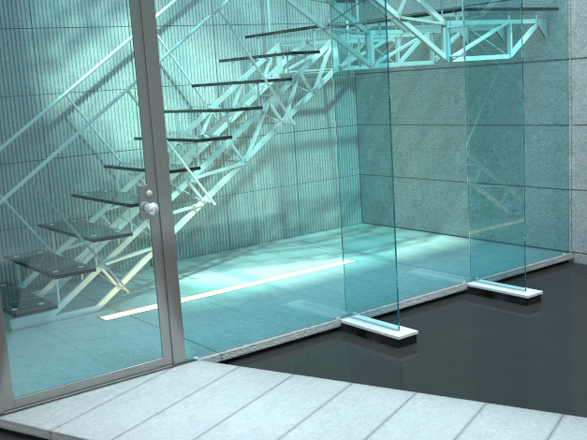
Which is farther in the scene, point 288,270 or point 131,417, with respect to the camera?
point 288,270

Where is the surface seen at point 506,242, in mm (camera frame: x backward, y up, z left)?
(-4521, -125, -1157)

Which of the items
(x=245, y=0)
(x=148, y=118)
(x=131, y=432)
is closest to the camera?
(x=131, y=432)

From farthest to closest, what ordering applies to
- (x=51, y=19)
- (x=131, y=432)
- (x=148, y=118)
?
(x=148, y=118)
(x=51, y=19)
(x=131, y=432)

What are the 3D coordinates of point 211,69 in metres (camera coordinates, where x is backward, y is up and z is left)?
(-3.60, 0.65, 0.36)

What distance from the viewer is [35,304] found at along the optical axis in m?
3.22

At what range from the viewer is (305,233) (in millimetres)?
4007

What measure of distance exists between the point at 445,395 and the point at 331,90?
1.57 meters

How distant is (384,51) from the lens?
3715 mm

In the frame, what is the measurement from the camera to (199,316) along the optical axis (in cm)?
369

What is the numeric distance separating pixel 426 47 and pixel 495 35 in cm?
37

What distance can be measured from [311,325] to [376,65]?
129 cm

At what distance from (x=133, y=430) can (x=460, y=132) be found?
254 cm

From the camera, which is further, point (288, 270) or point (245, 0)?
point (288, 270)

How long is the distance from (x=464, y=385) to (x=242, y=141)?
4.67ft

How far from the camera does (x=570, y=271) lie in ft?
16.7

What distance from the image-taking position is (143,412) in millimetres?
3113

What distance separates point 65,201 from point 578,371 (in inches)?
86.4

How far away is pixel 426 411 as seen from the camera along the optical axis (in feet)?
9.74

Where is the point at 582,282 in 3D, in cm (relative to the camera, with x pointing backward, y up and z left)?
(-482, -36, -167)

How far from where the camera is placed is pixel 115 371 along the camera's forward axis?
3.46 meters

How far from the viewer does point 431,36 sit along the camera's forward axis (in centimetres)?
439
